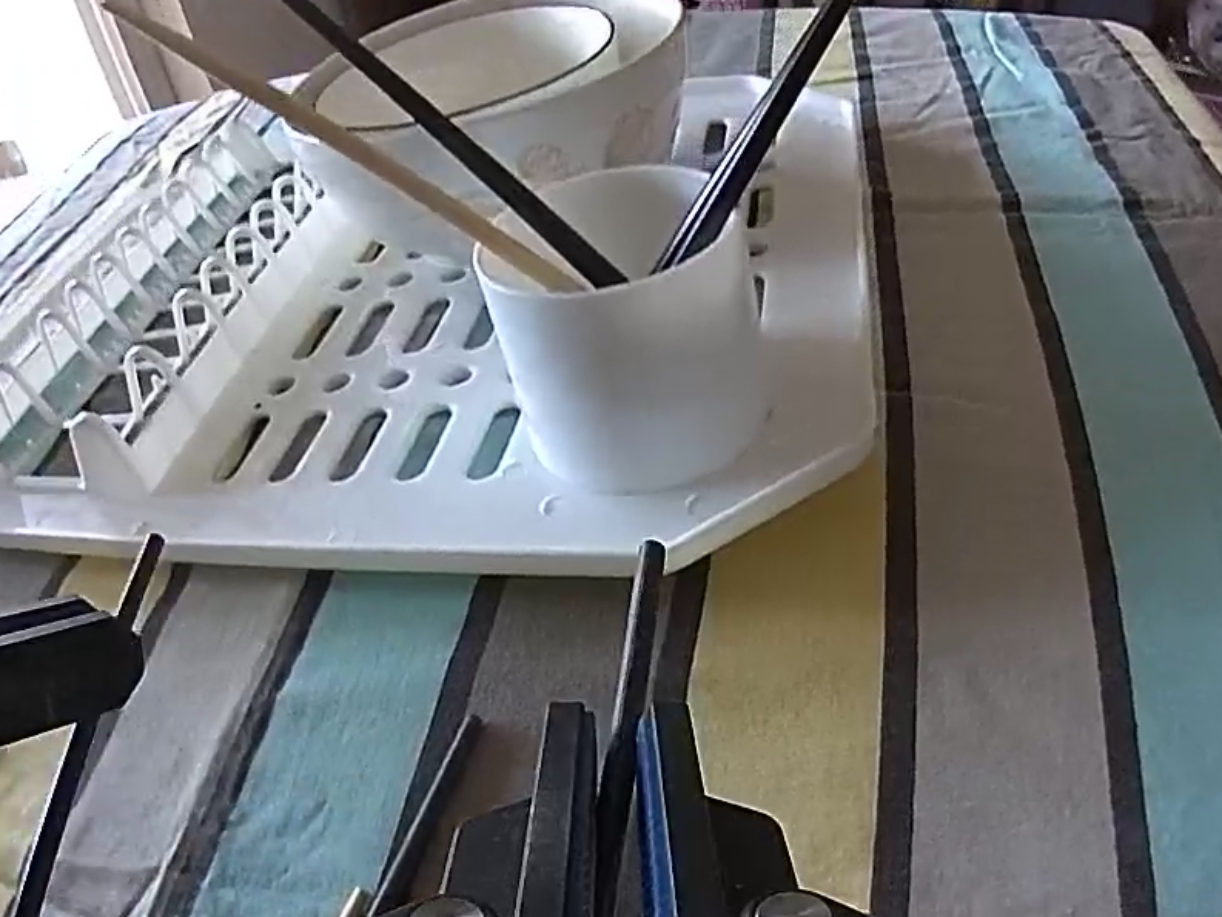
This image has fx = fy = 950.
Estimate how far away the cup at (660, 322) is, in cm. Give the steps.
True size ~ 6.1 cm
Opposite edges: (508, 366), (752, 296)
Size in pixels = sqrt((752 - 508)**2 + (366 - 296)**2) = 254 px
Distance = focal length * true size / size in pixels = 950 * 6.1 / 254 = 22.8 cm
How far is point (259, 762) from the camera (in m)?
0.217
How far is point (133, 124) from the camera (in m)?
0.645
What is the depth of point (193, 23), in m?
1.095
